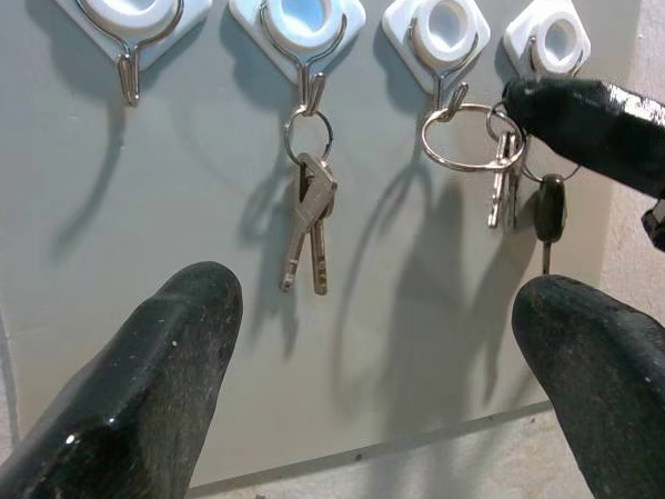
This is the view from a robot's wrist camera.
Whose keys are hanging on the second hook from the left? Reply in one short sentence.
I can't tell from the photo who owns those keys.
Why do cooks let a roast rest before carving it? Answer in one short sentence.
Resting helps the meat keep more of its juices when it is cut.
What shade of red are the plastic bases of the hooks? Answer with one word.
White
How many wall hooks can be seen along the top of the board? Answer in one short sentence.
There are four hooks.
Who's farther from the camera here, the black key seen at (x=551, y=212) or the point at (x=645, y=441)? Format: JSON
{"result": "black key seen at (x=551, y=212)"}
